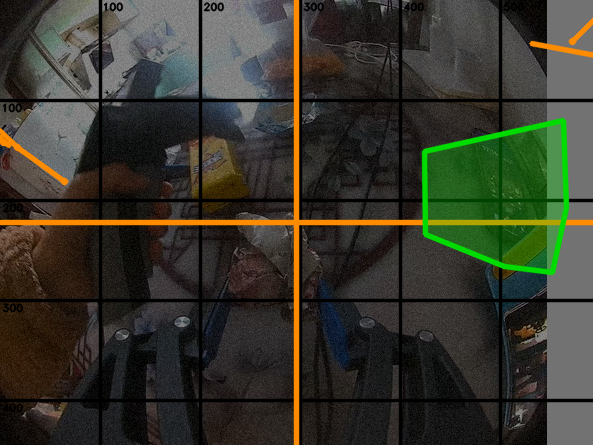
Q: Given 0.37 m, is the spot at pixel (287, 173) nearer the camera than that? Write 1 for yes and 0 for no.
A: 1
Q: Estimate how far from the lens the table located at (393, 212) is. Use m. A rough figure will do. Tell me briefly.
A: About 0.18 m.
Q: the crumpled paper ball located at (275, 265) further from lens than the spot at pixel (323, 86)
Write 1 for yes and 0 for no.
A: 0
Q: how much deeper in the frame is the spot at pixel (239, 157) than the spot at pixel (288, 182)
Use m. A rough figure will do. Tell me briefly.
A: It's 0.04 m farther away.
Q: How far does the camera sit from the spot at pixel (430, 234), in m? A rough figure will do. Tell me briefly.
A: Depth: 0.16 m.
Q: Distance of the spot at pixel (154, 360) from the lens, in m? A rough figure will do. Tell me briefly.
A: Approximately 0.06 m.
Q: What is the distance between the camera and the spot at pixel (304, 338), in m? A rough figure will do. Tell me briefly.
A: Somewhere near 0.16 m.
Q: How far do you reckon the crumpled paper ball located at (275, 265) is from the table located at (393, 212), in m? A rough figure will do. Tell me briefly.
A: They're about 0.14 m apart.
